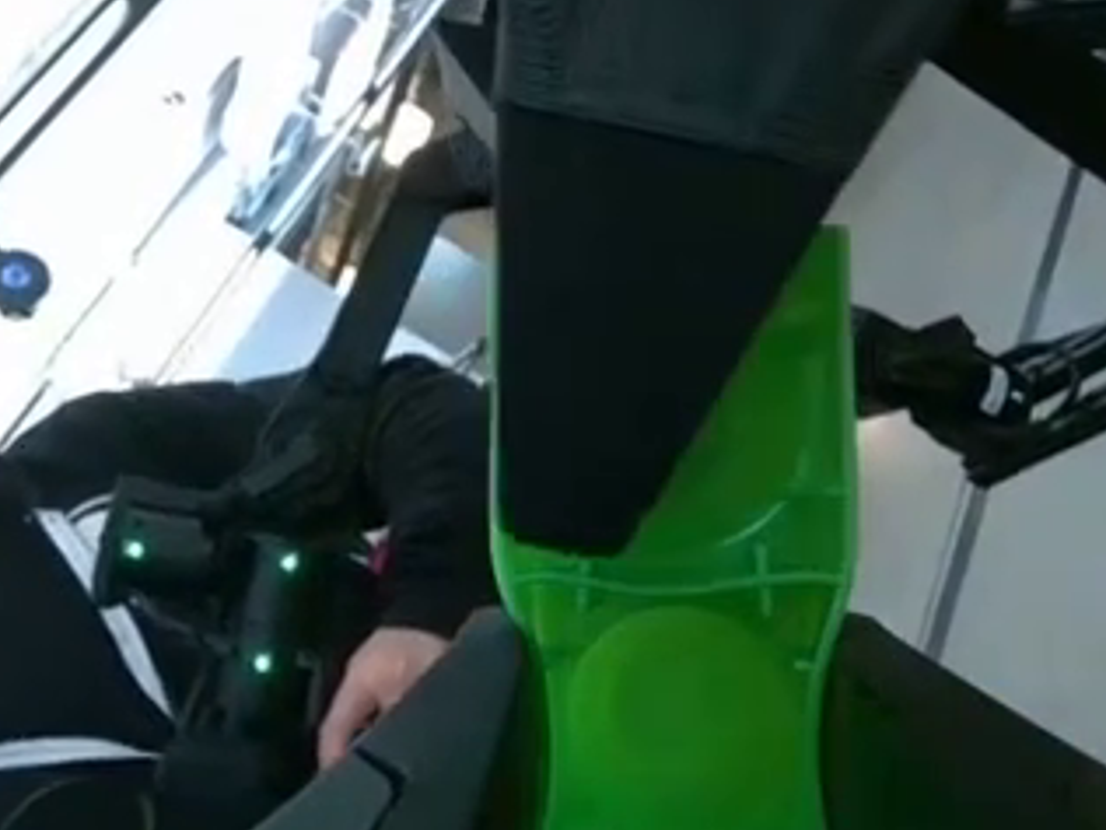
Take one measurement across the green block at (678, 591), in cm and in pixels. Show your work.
Actual size ~ 3.1 cm
Opposite edges: (502, 591), (848, 591)
Size in pixels = 848 - 502 = 346 px
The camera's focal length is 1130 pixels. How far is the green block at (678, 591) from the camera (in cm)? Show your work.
Distance = focal length * actual size / size in pixels = 1130 * 3.1 / 346 = 10.1 cm
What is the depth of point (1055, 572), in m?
2.04
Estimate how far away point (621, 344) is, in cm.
9.0
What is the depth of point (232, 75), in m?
3.23
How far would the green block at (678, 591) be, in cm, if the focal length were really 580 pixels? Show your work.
Distance = focal length * actual size / size in pixels = 580 * 3.1 / 346 = 5.2 cm
